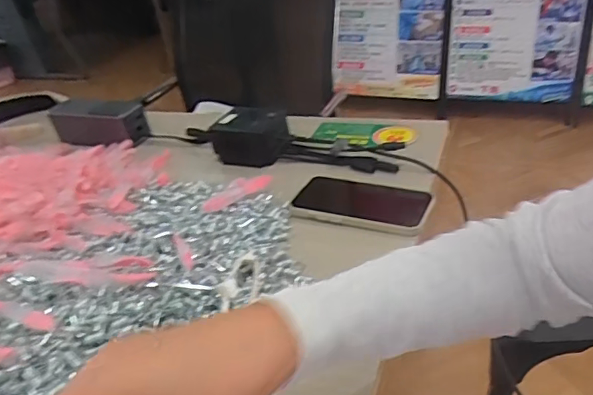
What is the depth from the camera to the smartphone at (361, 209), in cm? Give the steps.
Edge pixels: (296, 194), (427, 214)
Actual span across the line of sight ~ 14.3 cm
Span in the image = sqrt((427 - 296)**2 + (214 - 194)**2) = 133 px
Focal length ~ 500 px
Depth = focal length * actual span / span in the image = 500 * 14.3 / 133 = 53.8 cm
